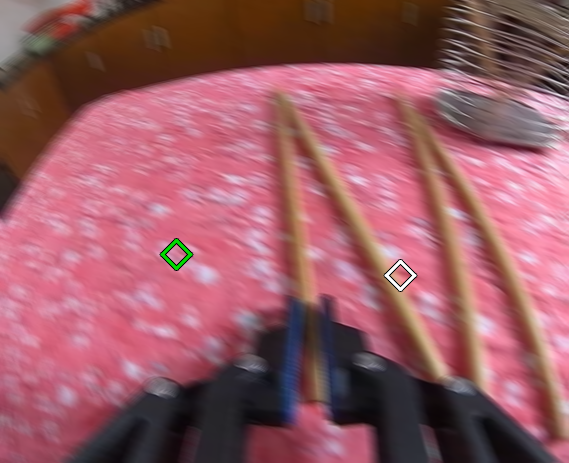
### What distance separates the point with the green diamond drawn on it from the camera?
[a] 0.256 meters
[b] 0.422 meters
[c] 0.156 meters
c

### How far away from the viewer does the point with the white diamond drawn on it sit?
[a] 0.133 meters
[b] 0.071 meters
a

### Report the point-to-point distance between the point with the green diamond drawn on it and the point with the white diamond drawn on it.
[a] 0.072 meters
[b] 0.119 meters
b

